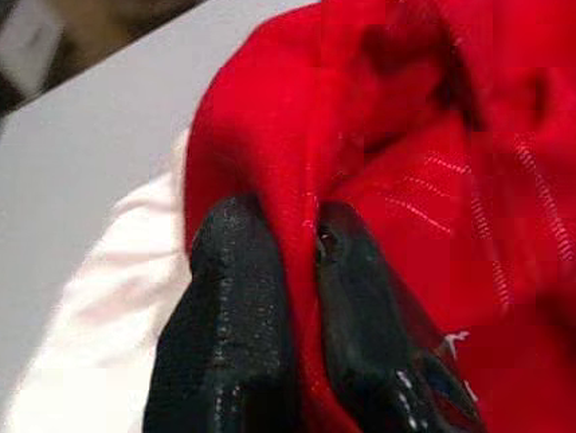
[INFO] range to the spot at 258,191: 8 centimeters
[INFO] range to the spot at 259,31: 11 centimeters
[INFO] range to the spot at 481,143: 11 centimeters
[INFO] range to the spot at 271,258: 7 centimeters
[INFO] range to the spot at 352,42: 11 centimeters
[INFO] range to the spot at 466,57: 12 centimeters
